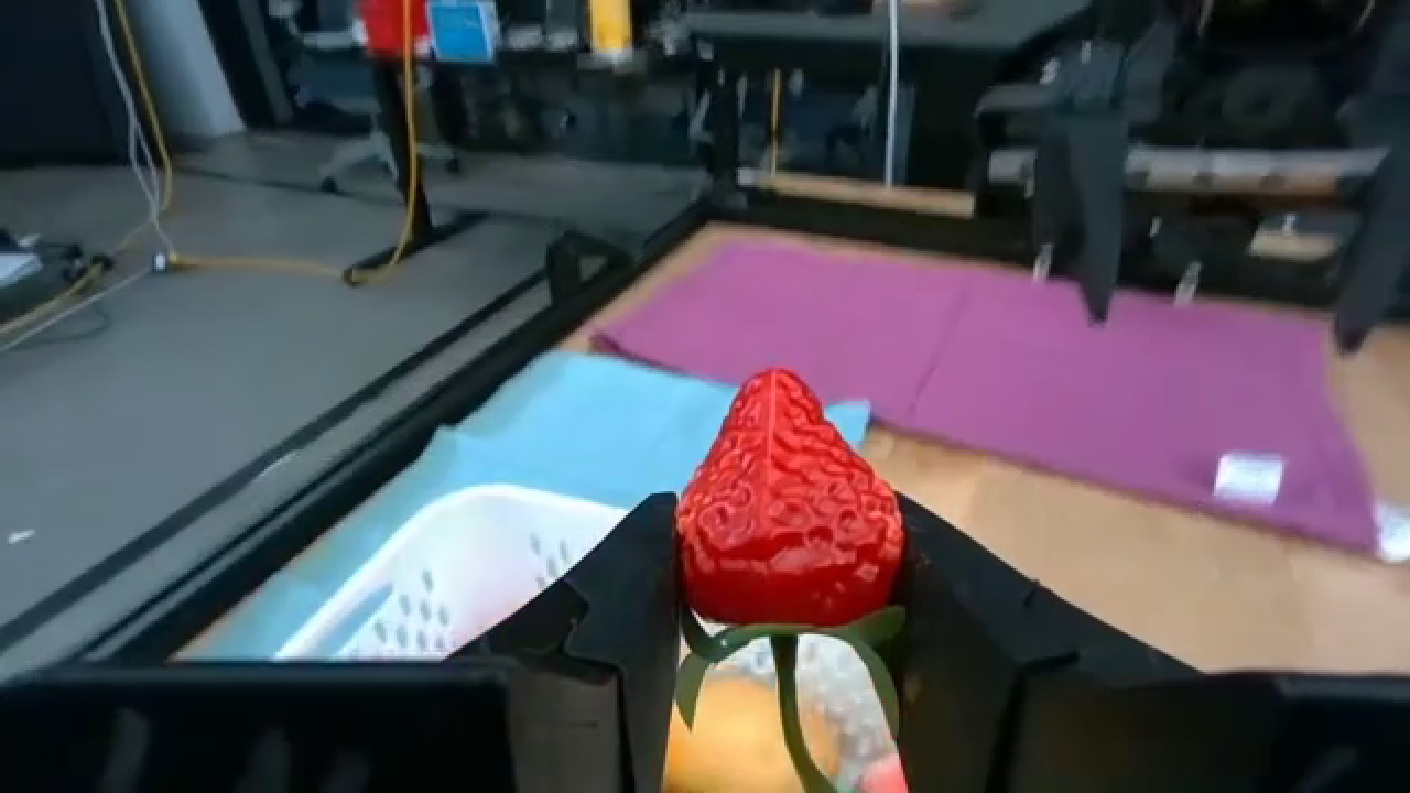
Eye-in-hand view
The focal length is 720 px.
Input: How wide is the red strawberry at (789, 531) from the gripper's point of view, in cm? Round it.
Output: 3 centimetres
